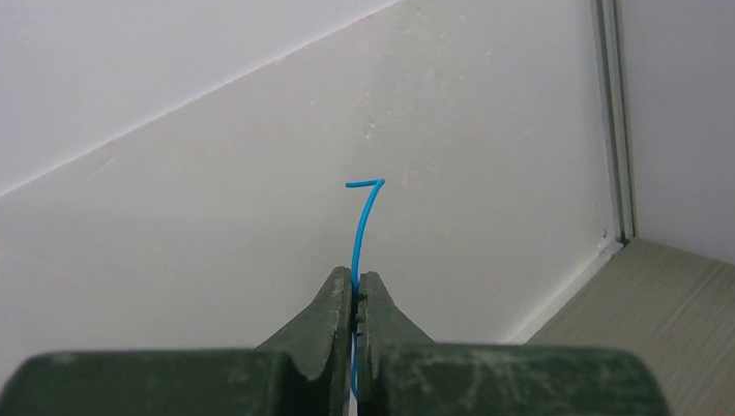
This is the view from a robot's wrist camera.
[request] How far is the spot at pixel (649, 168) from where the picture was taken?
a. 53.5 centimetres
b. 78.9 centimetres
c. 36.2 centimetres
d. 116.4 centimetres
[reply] b
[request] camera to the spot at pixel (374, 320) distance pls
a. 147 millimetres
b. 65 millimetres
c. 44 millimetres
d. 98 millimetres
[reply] d
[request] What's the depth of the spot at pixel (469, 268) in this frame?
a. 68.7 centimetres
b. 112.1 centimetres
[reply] a
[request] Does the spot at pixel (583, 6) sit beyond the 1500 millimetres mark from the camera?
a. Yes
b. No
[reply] b
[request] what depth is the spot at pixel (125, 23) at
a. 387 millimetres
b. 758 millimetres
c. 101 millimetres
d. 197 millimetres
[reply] a
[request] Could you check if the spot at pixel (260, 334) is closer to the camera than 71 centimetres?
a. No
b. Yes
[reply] b
